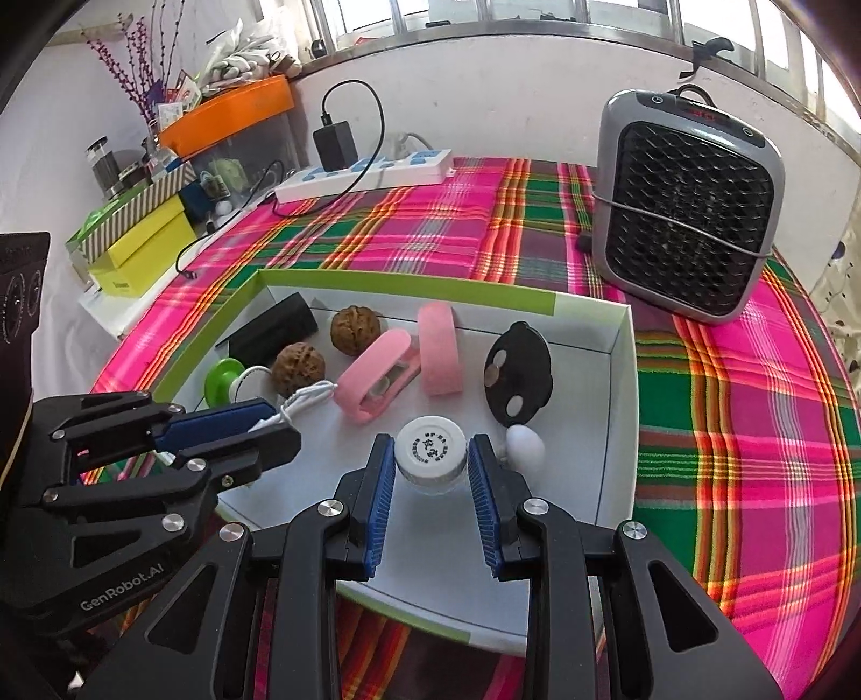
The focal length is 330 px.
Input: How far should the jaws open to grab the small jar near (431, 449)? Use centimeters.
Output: 2.7 centimeters
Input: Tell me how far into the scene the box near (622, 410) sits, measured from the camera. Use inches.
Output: 4.6 inches
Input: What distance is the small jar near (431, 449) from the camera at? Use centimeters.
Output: 11.5 centimeters
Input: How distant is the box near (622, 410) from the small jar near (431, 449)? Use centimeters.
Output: 7.9 centimeters
